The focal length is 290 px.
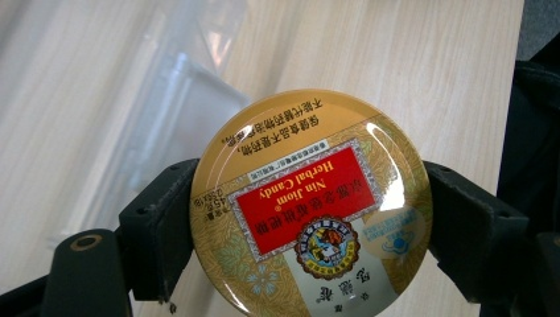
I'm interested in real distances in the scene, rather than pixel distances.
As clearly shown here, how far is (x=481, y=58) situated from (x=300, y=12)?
15.8 centimetres

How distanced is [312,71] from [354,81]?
3.5 cm

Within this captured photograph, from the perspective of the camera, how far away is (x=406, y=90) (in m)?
0.232

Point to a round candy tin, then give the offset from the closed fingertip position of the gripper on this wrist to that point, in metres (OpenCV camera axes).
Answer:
(311, 204), offset (-0.002, 0.006, -0.036)

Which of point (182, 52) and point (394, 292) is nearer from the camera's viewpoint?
point (394, 292)

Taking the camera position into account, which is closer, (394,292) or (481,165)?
(394,292)

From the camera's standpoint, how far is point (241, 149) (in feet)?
0.253

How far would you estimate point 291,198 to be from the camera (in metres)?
0.076

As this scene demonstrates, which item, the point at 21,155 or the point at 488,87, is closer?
the point at 21,155

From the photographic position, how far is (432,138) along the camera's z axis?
8.89 inches

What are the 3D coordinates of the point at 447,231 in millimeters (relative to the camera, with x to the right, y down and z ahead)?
(47, 21, 80)

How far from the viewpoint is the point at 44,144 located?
0.700 feet

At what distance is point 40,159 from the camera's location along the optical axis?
0.211 m

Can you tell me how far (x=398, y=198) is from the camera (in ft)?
0.254

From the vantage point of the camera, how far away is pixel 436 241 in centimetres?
8.5

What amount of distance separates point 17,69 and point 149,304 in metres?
0.208

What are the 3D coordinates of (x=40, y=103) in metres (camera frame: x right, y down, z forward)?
(-0.184, -0.042, 0.219)

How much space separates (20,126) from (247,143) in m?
0.234
